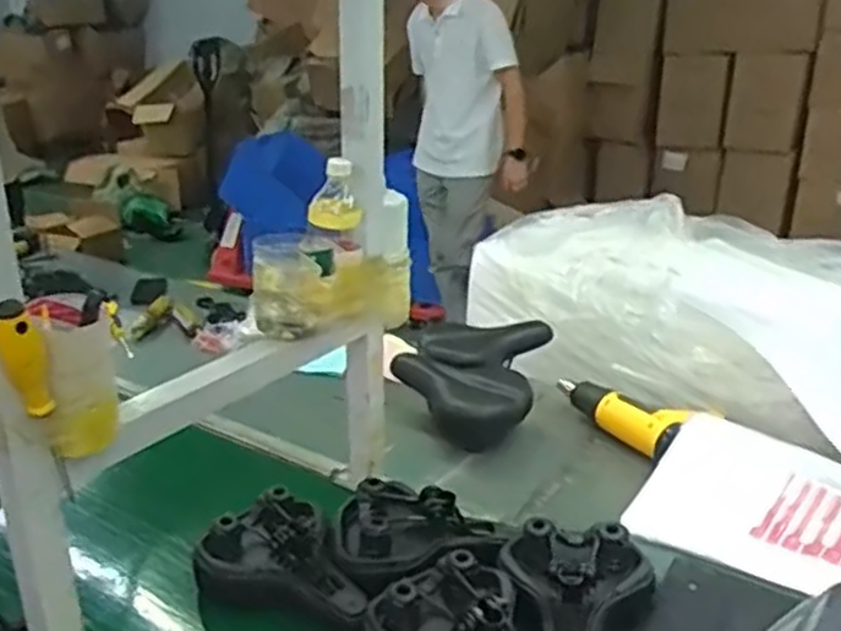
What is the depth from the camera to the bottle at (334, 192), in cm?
105.9
